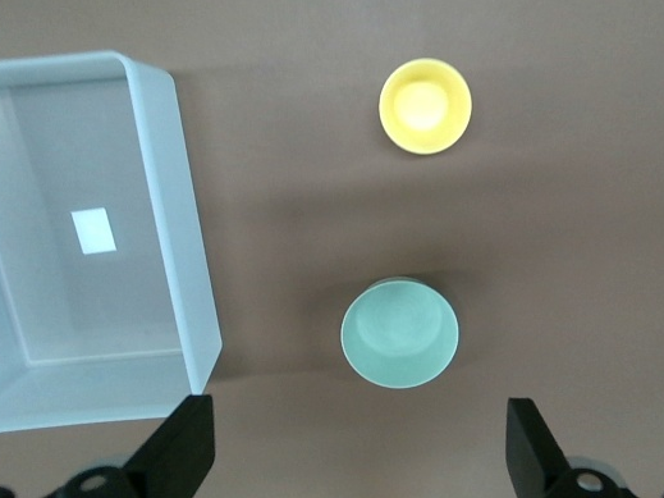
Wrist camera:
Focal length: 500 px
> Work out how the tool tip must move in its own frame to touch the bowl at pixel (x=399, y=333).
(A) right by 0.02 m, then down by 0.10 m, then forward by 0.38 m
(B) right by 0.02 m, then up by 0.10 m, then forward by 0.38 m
(A) right by 0.02 m, then down by 0.10 m, then forward by 0.38 m
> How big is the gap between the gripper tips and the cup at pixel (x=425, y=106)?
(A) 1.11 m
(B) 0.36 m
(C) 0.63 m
(B) 0.36 m
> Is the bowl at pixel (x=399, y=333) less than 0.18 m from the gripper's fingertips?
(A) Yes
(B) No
(B) No
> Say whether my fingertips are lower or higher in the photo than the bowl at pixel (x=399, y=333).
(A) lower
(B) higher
(A) lower
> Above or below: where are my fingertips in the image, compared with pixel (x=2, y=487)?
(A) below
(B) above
(B) above
